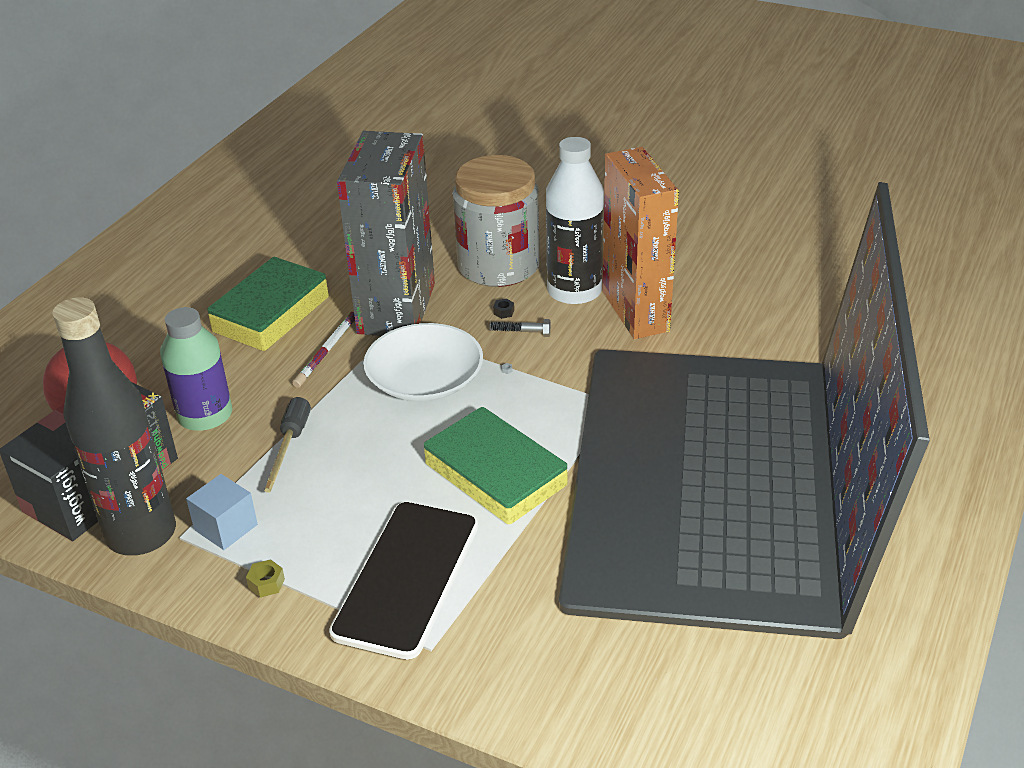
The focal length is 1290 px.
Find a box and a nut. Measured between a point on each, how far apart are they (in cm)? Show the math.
Box: pixel (639, 241), depth ≈ 120.2 cm
Nut: pixel (503, 308), depth ≈ 130.5 cm
Gap across the image ≈ 14.0 cm
Depth gap = 130.5 − 120.2 = 10.3 cm
Straight-line distance = √(gap across the image² + depth gap²) = √(14.0² + 10.3²) = 17.4 cm
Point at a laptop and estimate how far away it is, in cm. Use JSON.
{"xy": [752, 471], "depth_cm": 110.7}
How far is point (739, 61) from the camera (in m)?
1.744
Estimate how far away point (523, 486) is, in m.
1.079
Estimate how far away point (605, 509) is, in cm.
107.8
